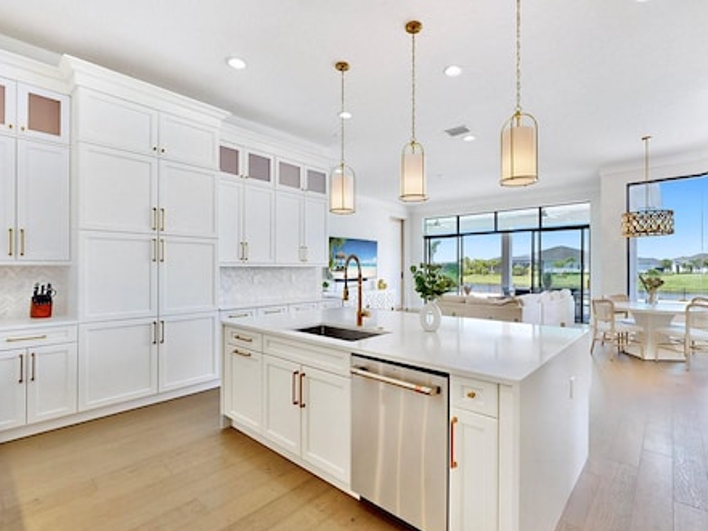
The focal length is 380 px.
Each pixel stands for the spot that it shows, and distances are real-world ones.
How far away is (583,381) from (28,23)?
460cm

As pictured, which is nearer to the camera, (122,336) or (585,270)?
(122,336)

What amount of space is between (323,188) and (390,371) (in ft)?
13.2

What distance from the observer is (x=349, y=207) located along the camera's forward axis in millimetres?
3260

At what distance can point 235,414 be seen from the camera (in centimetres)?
298

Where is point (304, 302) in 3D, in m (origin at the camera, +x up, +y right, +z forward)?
(-0.51, -0.66, 5.29)

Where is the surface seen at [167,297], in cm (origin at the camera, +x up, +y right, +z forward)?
(-30, -175, 375)

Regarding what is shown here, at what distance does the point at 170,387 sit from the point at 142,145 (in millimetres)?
2278

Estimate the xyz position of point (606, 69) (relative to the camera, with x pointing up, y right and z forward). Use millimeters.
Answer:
(1725, 2230, 3154)

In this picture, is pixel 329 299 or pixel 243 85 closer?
pixel 243 85

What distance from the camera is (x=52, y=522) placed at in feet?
6.81

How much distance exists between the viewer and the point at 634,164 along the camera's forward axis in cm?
601

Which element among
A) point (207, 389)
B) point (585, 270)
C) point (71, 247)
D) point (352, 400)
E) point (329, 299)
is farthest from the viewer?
point (585, 270)

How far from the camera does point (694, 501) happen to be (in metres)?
1.98

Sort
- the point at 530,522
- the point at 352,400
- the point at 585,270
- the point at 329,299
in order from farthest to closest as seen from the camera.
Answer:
the point at 585,270, the point at 329,299, the point at 352,400, the point at 530,522

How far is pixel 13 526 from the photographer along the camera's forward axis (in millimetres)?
2052

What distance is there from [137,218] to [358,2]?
261cm

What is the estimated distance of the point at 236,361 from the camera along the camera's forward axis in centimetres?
295

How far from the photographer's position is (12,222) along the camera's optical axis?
3.13 meters

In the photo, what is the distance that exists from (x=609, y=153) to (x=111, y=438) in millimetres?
6951

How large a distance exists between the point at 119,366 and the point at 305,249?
2501mm

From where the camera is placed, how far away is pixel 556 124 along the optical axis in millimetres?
4420
